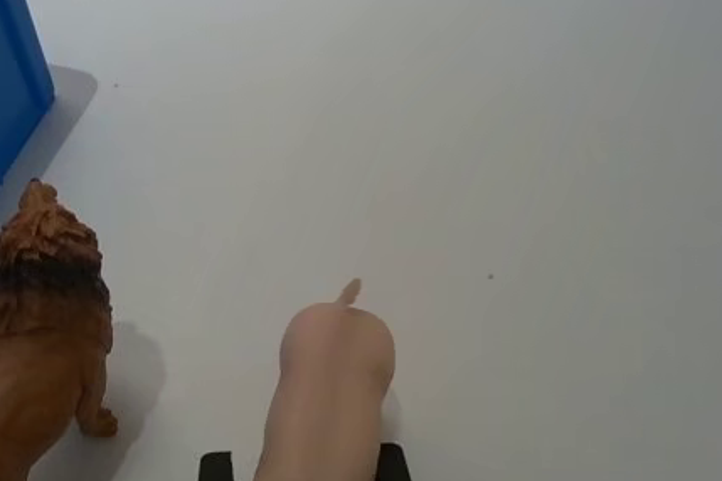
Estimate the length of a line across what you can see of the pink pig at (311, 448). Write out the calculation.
Actual size ≈ 2.8 cm
Edges: (264, 434), (376, 467)
Size in the image = √((376 − 264)² + (467 − 434)²) = 117 px
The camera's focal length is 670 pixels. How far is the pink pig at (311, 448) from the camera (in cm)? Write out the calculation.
Distance = focal length × actual size / size in the image = 670 × 2.8 / 117 = 16.0 cm
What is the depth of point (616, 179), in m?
0.253
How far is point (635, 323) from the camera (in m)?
0.215
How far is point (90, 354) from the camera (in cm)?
16.5
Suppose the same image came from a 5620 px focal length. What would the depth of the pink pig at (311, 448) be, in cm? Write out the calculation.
Distance = focal length × actual size / size in the image = 5620 × 2.8 / 117 = 134.5 cm
